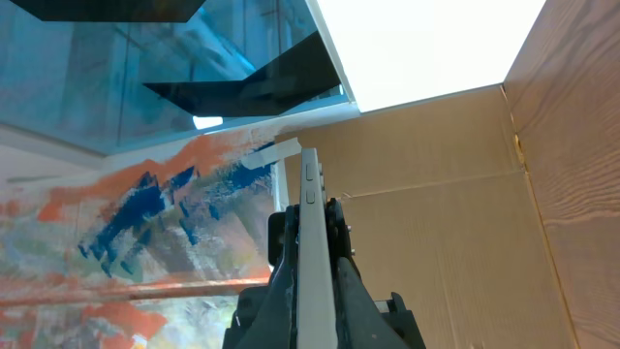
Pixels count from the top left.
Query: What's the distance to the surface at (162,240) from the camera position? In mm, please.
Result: 1007 millimetres
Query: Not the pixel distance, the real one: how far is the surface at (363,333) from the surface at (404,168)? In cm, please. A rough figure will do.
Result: 77 centimetres
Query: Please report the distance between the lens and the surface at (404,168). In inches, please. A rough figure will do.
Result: 31 inches
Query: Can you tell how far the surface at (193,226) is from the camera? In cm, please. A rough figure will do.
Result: 98 centimetres
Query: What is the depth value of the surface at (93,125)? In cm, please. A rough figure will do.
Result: 113 centimetres
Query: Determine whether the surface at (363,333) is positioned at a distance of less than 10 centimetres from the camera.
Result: yep
